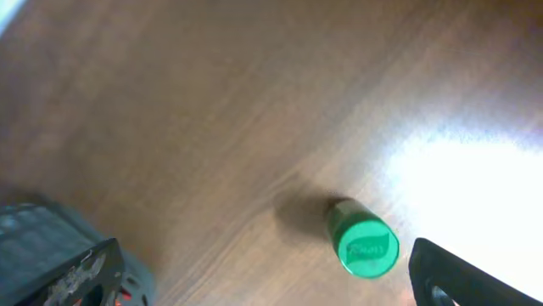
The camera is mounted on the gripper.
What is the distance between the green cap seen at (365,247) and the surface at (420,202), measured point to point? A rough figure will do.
5 inches.
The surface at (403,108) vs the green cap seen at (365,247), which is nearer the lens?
The green cap seen at (365,247).
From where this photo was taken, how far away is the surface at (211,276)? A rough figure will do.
15 inches.
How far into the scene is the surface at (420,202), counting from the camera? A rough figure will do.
15 inches.
